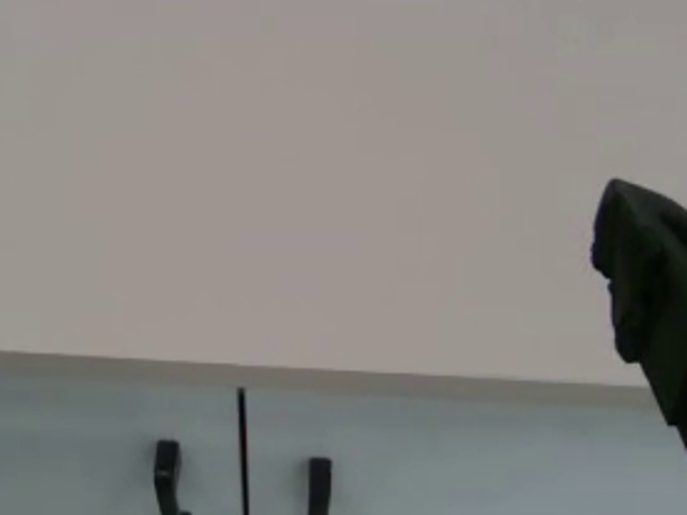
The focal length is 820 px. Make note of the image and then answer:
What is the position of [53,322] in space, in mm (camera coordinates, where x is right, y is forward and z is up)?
(-136, 371, -31)

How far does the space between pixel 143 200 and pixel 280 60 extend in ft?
0.463

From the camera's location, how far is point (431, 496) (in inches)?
17.92

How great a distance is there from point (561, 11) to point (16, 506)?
1.572 ft

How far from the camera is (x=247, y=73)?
494mm

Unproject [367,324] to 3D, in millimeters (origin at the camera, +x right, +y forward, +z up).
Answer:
(10, 385, -31)

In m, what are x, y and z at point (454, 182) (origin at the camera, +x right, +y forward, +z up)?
(0.058, 0.448, 0.040)

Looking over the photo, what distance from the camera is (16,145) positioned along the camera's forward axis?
1.441 ft

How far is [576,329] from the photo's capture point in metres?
0.392

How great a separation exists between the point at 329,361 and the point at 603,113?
0.239 meters

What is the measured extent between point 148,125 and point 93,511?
0.239m

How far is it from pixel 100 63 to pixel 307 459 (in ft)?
0.877

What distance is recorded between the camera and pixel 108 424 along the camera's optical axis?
41.6 cm

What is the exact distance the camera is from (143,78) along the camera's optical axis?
19.08 inches

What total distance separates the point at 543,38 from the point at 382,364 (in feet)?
0.905

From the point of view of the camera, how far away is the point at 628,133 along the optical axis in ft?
1.592

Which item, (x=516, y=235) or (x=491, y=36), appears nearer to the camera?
(x=516, y=235)

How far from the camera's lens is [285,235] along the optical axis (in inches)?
16.37

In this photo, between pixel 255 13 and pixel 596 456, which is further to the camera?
pixel 255 13

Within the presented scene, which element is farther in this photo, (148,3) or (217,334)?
(148,3)

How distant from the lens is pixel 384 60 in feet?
1.685
